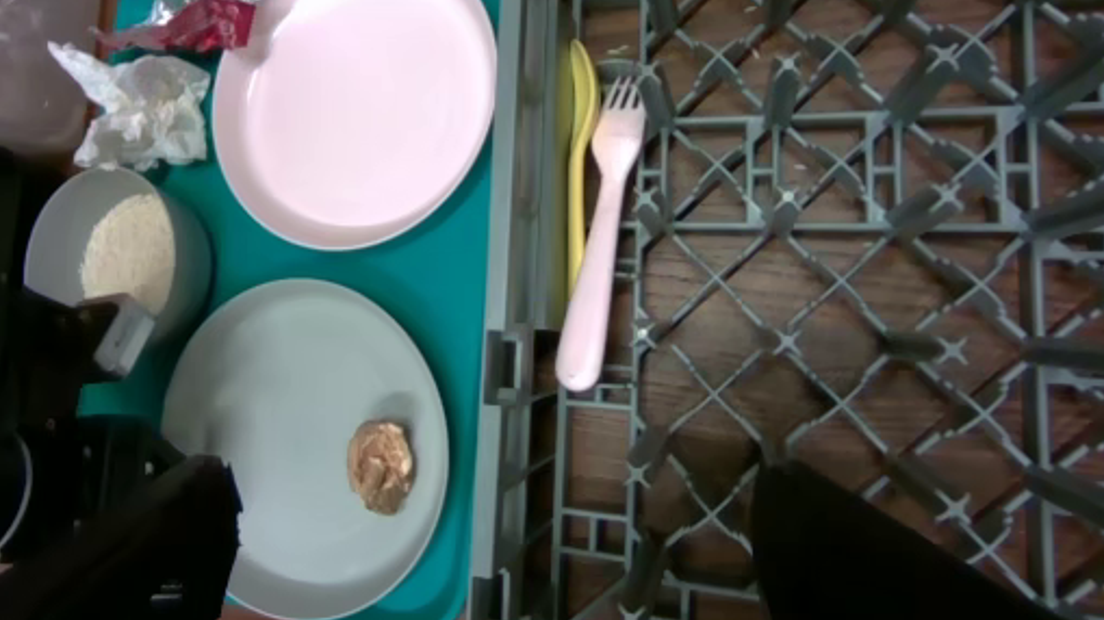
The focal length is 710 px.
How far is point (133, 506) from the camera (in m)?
0.075
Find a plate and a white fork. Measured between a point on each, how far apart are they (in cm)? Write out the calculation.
Plate: at (356, 81), depth ≈ 42.6 cm
White fork: at (617, 144), depth ≈ 34.0 cm
Offset in the image plane ≈ 15.0 cm
Depth offset = 42.6 - 34.0 = 8.6 cm
Distance = √(offset in the image plane² + depth offset²) = √(15.0² + 8.6²) = 17.3 cm
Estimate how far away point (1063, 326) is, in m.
0.293
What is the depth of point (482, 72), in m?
0.394
